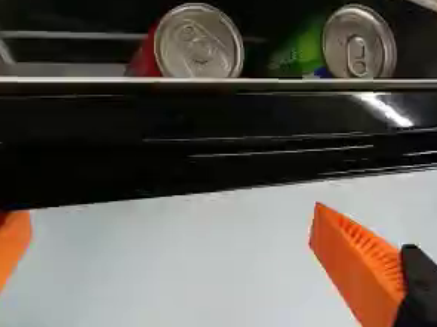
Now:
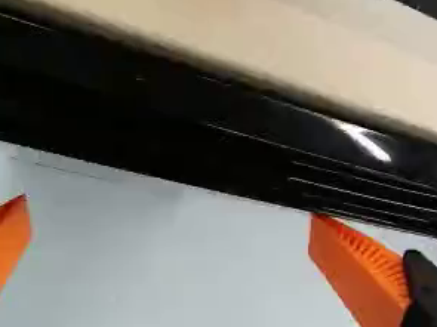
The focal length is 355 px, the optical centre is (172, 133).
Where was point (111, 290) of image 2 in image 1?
[130, 253]
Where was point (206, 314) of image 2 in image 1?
[223, 275]
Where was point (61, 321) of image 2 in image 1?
[83, 283]
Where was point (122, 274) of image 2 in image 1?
[139, 237]
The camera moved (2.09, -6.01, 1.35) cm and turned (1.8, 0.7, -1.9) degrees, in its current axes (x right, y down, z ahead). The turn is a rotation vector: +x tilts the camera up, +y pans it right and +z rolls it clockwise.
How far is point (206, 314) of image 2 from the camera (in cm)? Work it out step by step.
Same point in image 1: (223, 275)
Lens distortion: small
With the camera's turn undone = (223, 275) rotated by (-1.8, -0.7, 1.9) degrees = (214, 289)
Parallax in y = 289 − 314 = -25 px
Pixels from centre = 289 − 133 = 156 px
Depth = (focal length × move down − pixels from centre × move ahead) ÷ parallax = (355 × (-6.01) − 156 × 1.35) ÷ (-25) = (-2133.55 − 210.6) ÷ (-25) = -2344.15 ÷ (-25) = 93.8 cm
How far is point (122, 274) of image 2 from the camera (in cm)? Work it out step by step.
Same point in image 1: (139, 237)
Lens distortion: small
With the camera's turn undone = (139, 237) rotated by (-1.8, -0.7, 1.9) degrees = (131, 248)
Parallax in y = 248 − 274 = -26 px
Pixels from centre = 248 − 133 = 115 px
Depth = (focal length × move down − pixels from centre × move ahead) ÷ parallax = (355 × (-6.01) − 115 × 1.35) ÷ (-26) = (-2133.55 − 155.25) ÷ (-26) = -2288.8 ÷ (-26) = 88.0 cm
